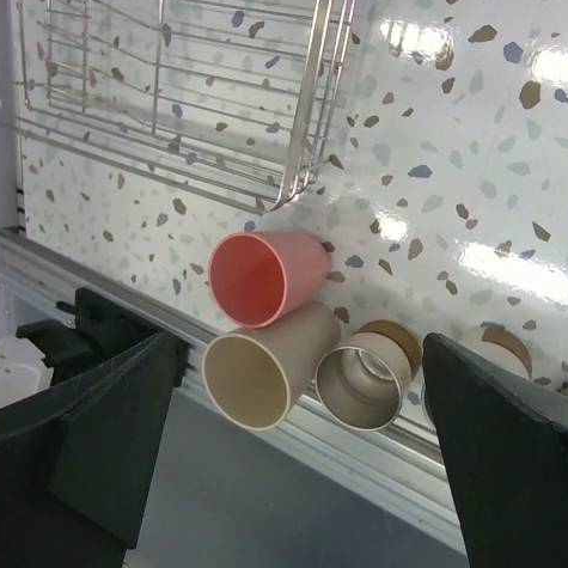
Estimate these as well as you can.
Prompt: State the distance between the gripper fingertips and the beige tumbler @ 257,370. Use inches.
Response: 11.6 inches

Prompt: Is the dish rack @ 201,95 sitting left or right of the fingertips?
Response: Left

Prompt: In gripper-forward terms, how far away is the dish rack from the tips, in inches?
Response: 14.7 inches

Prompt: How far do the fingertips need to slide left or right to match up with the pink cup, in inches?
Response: 1.3 inches left

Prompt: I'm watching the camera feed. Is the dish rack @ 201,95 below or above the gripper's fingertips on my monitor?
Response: Above

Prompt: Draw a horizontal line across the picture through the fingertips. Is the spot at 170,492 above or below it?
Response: Below

